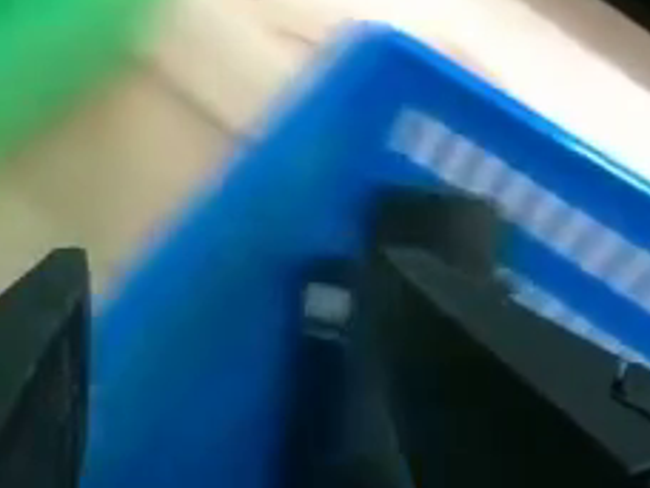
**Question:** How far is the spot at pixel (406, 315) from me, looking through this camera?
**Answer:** Roughly 4.1 inches.

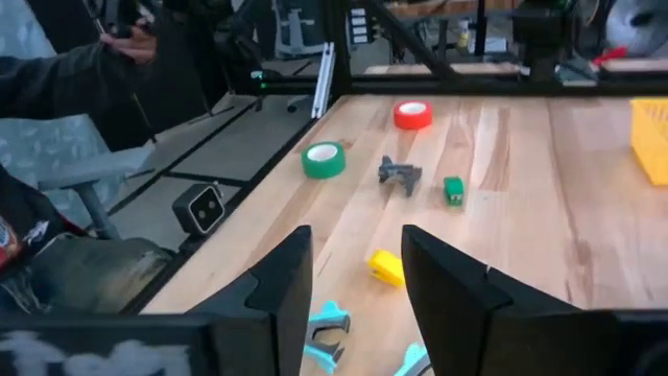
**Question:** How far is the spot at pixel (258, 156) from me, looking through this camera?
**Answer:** Roughly 92.4 inches.

